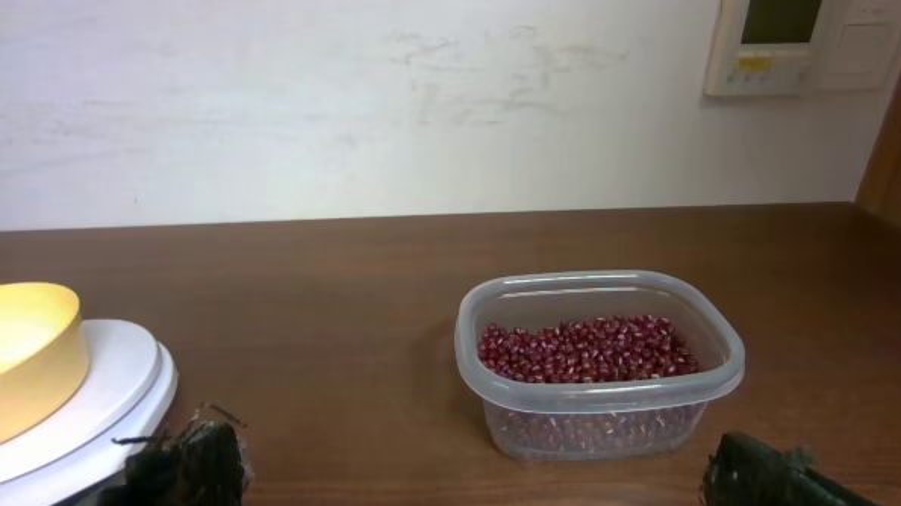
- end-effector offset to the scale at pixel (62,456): left 23.1 centimeters / down 13.3 centimeters / forward 12.8 centimeters
